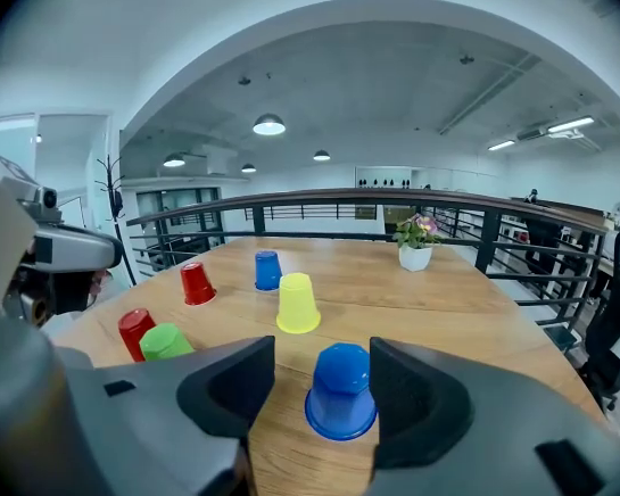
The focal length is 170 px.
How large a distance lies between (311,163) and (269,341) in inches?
247.55

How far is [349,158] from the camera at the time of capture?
523.0 centimetres

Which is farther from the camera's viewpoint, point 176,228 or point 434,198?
point 176,228

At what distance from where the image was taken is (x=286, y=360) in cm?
19.8

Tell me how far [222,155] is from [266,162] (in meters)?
1.643

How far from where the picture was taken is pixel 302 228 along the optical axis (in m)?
6.326

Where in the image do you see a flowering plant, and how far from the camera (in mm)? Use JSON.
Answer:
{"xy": [414, 250], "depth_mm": 392}

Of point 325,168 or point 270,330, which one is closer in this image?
point 270,330

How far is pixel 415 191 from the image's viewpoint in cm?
67.9

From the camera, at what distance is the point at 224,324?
26.6 centimetres

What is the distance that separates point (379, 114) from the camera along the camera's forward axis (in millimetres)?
3738

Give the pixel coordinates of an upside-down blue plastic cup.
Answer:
(342, 394)

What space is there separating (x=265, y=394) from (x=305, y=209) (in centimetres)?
661.4

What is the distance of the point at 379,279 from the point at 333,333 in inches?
8.16

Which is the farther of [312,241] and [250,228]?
[250,228]

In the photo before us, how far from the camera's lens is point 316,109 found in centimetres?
370.3

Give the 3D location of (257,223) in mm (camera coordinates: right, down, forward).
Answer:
(-315, -148, 1021)

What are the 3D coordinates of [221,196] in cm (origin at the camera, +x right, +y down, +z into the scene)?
(-353.6, -207.6, 642.0)

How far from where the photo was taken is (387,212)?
535.6 cm
